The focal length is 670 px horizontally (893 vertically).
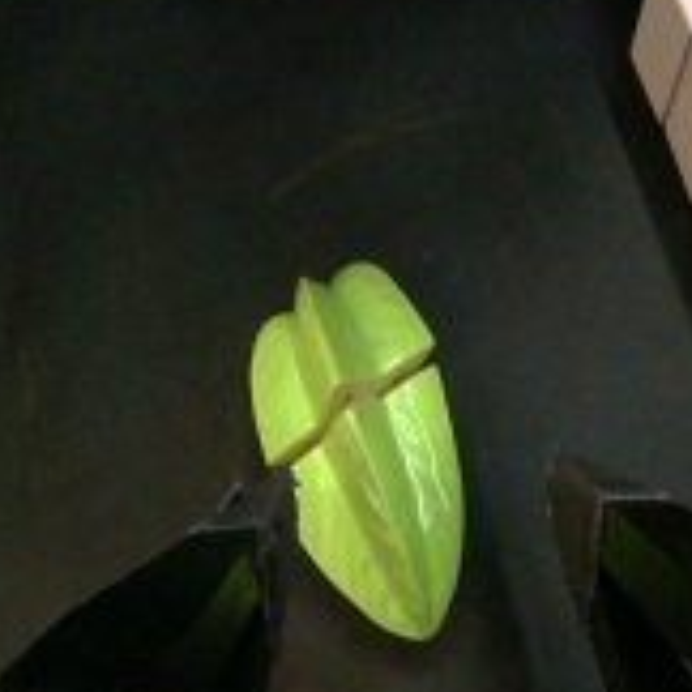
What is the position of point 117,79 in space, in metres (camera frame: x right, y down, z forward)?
(-0.081, -0.071, 0.251)

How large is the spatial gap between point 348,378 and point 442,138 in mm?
86

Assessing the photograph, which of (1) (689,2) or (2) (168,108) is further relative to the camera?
(2) (168,108)

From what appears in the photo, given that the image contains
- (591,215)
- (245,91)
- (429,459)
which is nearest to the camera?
(429,459)

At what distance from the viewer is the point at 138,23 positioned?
10.07 inches

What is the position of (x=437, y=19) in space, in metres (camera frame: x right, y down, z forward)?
(0.031, -0.082, 0.230)

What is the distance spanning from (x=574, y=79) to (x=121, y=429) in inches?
6.50

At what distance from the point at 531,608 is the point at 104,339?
147 mm

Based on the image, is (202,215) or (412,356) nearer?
(412,356)

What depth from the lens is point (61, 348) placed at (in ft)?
0.74

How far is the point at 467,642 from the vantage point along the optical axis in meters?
0.18

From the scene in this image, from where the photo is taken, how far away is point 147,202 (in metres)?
0.23

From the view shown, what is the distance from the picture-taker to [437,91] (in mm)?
222

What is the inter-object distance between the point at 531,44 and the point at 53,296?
0.17 meters

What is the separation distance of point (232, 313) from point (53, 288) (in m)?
0.07

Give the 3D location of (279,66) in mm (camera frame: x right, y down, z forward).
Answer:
(-22, -72, 238)

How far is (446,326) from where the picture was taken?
0.20 metres

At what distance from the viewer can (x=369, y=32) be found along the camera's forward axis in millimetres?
234

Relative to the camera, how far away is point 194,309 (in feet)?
0.72

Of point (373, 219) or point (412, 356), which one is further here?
point (373, 219)

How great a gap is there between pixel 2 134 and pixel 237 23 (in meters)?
0.09

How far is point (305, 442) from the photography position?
6.70 inches

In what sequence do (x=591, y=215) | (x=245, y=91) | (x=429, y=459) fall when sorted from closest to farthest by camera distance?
(x=429, y=459), (x=591, y=215), (x=245, y=91)
